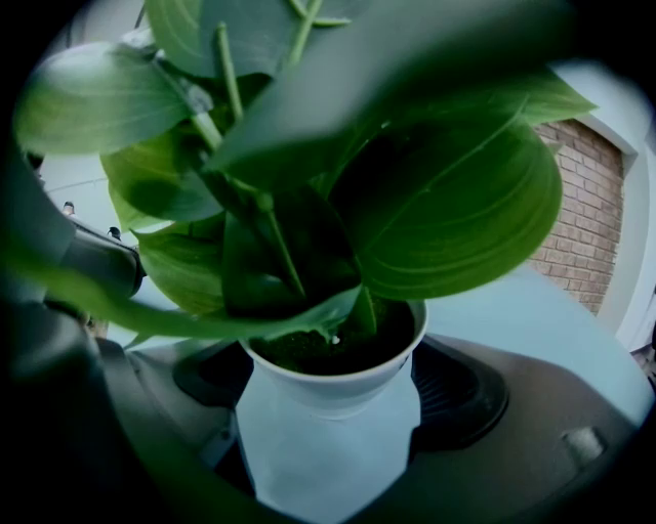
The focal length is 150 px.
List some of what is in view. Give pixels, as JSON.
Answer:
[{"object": "small white pot", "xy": [328, 409]}]

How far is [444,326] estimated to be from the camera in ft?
0.542

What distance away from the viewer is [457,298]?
0.218 meters

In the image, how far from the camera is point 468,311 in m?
0.182
